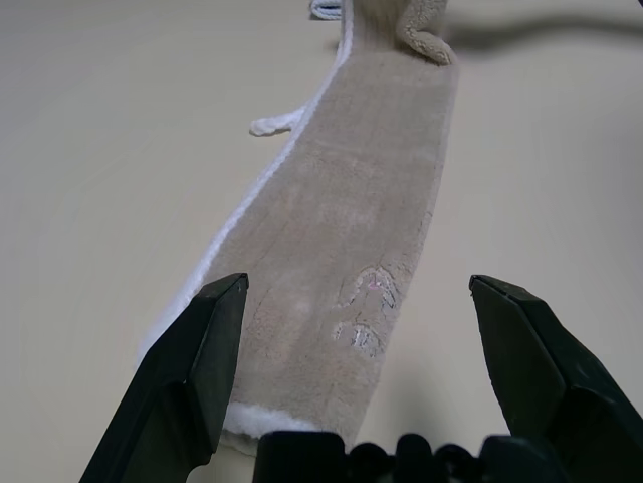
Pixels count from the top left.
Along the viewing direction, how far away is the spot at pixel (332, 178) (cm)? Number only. 23.5
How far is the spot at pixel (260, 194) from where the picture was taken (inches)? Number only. 8.9
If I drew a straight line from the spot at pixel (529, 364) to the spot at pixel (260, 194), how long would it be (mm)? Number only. 172
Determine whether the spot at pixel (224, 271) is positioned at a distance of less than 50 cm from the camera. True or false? True
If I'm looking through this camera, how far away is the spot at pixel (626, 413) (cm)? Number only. 6.7
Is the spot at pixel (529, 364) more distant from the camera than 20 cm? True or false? False
